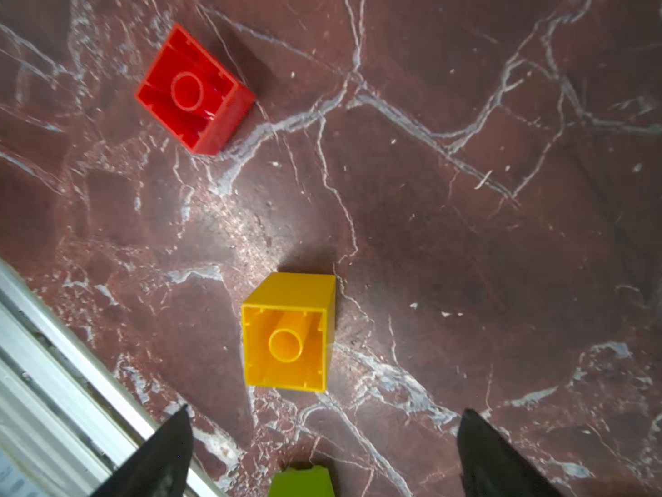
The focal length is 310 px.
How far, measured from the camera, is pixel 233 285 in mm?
157

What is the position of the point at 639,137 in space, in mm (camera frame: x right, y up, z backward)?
(122, 41, -125)

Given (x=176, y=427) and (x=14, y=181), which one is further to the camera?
(x=14, y=181)

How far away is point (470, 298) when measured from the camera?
14.6 centimetres

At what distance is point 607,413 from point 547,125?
13.0 cm

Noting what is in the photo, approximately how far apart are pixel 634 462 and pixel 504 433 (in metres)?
0.061

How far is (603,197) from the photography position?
0.131m

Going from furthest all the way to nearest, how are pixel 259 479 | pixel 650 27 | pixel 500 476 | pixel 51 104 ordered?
1. pixel 259 479
2. pixel 51 104
3. pixel 650 27
4. pixel 500 476

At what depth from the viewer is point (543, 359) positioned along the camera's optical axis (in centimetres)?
14.8

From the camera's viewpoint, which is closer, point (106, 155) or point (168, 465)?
point (168, 465)

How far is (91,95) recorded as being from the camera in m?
0.145

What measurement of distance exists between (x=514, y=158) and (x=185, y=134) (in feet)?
0.447

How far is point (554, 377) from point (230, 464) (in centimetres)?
18.2

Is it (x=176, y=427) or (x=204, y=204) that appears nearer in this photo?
(x=176, y=427)

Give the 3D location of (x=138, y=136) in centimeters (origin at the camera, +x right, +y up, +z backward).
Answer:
(-9.4, 5.1, -14.7)

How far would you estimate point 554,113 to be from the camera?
127 mm

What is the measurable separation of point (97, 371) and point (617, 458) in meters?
0.283

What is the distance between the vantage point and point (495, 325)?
0.147 m

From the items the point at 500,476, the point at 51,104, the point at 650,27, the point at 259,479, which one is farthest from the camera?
the point at 259,479

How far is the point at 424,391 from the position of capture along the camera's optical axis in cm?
15.8

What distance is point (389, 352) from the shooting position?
0.155 meters

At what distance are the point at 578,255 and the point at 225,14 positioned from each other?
0.596ft

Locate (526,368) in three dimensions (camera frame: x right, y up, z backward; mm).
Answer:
(94, -54, -149)
